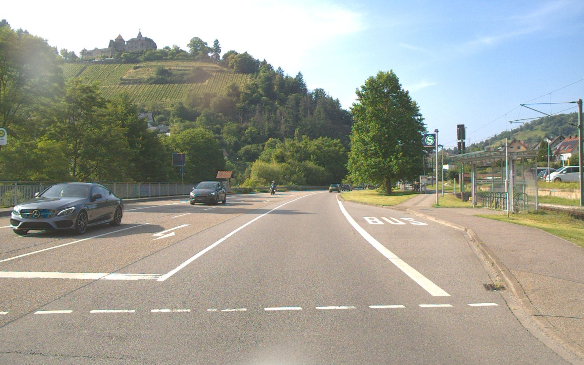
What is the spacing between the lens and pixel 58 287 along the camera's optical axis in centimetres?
732

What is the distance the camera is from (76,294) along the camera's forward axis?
22.3 ft

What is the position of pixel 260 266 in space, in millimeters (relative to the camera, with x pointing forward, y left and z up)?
(9371, 580, -1492)

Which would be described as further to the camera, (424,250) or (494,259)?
(424,250)

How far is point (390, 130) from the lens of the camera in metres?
63.3

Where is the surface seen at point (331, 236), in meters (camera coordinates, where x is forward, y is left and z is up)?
(14.62, -1.16, -1.50)

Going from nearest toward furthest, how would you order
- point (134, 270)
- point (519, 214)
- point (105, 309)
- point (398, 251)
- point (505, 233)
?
point (105, 309) → point (134, 270) → point (398, 251) → point (505, 233) → point (519, 214)

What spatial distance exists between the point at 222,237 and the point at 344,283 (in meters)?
6.77

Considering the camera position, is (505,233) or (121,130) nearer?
(505,233)

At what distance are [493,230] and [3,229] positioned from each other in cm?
1551

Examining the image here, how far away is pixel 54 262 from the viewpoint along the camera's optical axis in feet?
31.5

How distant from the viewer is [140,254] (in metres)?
10.7

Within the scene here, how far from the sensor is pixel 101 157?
137 feet

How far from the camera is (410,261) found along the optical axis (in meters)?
10.0

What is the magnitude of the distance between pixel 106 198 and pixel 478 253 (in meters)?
11.1

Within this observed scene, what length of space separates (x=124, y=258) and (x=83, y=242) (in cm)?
311

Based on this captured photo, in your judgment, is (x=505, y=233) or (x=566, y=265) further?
(x=505, y=233)

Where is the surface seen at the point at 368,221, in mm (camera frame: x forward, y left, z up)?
(20754, -3169, -1535)

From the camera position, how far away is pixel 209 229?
16.7 meters

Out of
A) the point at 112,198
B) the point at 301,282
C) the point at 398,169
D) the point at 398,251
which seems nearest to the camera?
the point at 301,282

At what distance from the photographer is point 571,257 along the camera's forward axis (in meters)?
9.98

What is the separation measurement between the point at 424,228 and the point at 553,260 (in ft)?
28.1

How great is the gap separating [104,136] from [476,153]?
30028 mm
